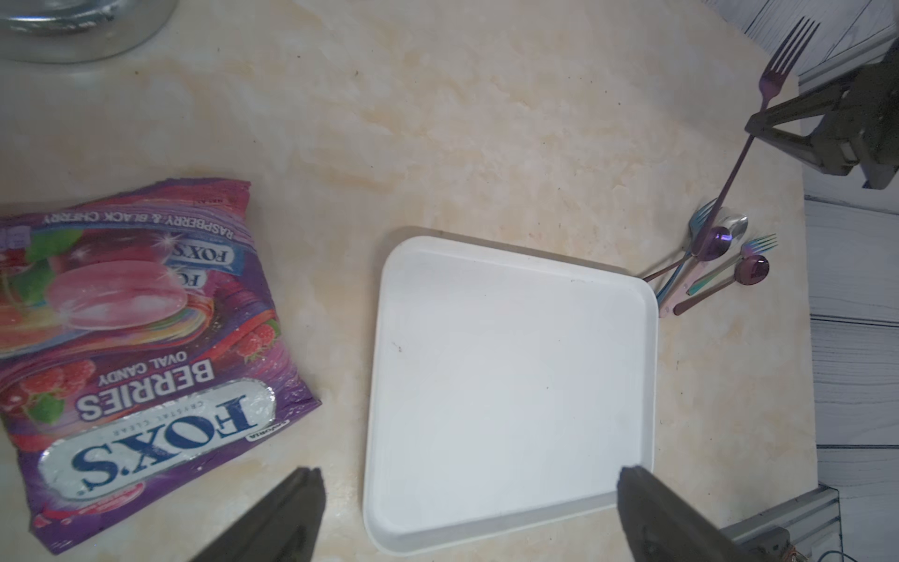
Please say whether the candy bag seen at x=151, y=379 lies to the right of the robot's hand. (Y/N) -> N
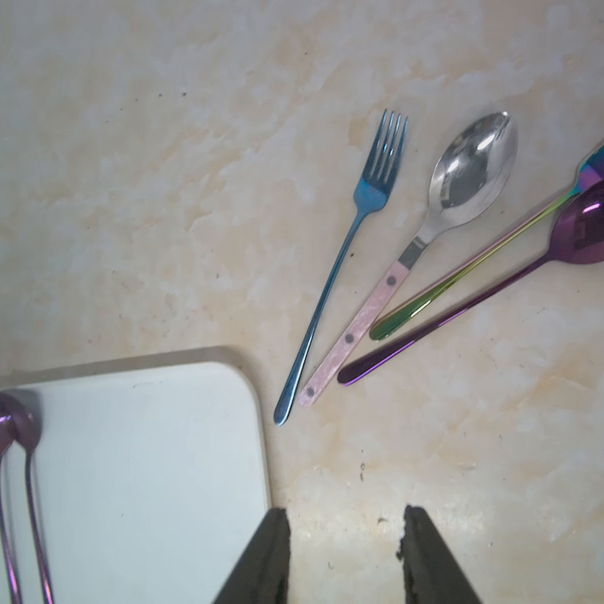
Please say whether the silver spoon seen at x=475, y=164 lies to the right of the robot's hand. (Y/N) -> Y
